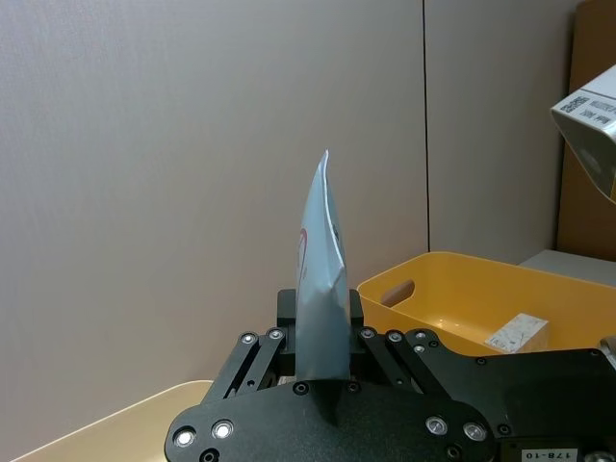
nearer of the surface at (206, 354) and the surface at (326, 369): The surface at (326, 369).
nearer item, the surface at (494, 47) vs the carton at (519, 330): The carton at (519, 330).
the carton at (519, 330) to the surface at (359, 65) dist: 38.4 centimetres.
additional distance the surface at (433, 168) beyond the surface at (359, 65): 11.9 centimetres.
the surface at (312, 269) camera distance: 12.3 centimetres.
depth at the surface at (547, 291): 49.5 centimetres.
